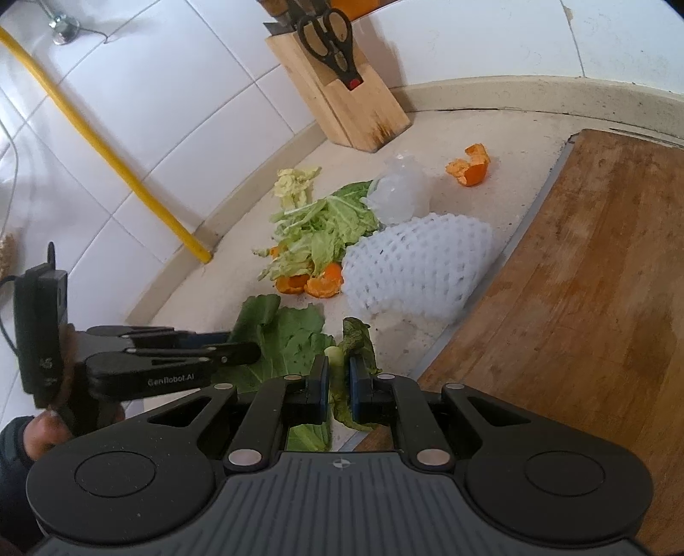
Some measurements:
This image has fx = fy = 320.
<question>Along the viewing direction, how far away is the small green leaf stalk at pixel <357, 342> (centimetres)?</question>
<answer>approximately 14.2cm</answer>
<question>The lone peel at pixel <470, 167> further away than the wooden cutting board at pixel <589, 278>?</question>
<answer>yes</answer>
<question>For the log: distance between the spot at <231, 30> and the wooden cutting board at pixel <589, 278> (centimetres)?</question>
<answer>approximately 58.2cm</answer>
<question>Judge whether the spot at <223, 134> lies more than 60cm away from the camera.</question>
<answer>no</answer>
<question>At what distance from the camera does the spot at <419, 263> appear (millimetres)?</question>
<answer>approximately 182mm</answer>
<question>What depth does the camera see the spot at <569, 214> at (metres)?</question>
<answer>approximately 0.148m</answer>
